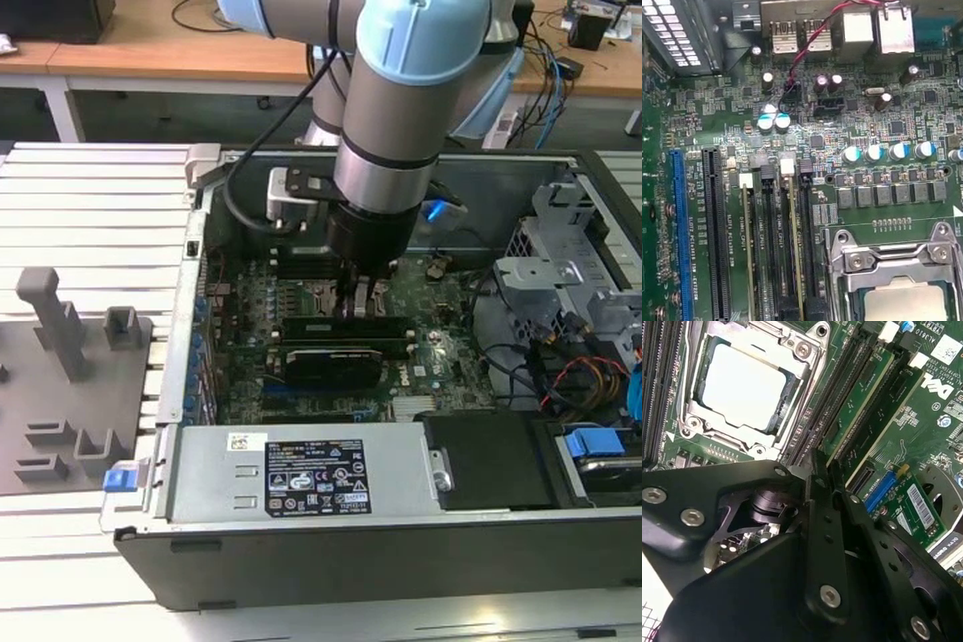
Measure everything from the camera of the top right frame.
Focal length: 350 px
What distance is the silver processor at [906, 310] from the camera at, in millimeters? 184
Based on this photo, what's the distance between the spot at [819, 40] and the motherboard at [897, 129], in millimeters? 65
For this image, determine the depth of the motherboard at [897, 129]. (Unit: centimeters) 20.1
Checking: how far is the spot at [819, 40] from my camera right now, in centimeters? 18.7
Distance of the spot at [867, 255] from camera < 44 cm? yes
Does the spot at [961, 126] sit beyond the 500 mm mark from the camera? no
